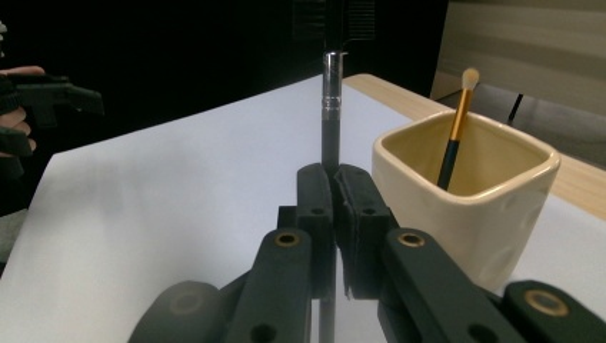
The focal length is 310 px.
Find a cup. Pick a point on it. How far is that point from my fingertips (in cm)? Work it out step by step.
Where the fingertips would meet: at (327, 194), depth ≈ 11.2 cm
Cup: at (478, 217), depth ≈ 15.4 cm
Ahead = object depth - fingertip depth = 15.4 - 11.2 = 4.2 cm
Right of the fingertips ≈ 7.9 cm
Down from the fingertips ≈ 1.5 cm
Total distance = sqrt(ahead^2 + right^2 + down^2) = sqrt(4.2^2 + 7.9^2 + 1.5^2) = 9.1 cm
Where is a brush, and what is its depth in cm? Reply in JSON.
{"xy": [470, 75], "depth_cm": 20.4}
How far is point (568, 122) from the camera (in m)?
1.510
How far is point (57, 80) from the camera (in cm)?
34.7
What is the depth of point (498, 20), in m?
1.277
